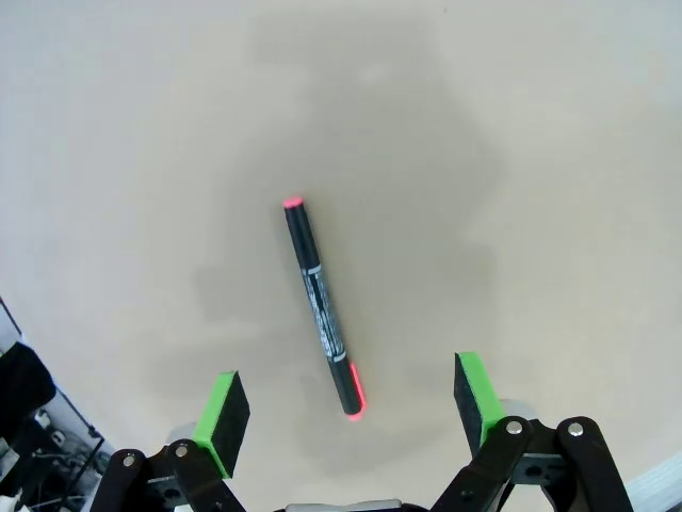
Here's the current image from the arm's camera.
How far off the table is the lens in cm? It's 18 cm up.
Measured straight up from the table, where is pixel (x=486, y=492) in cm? Its height is 13 cm.
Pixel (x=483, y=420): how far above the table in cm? It's 10 cm up.
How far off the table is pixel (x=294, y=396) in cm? It's 0 cm up.
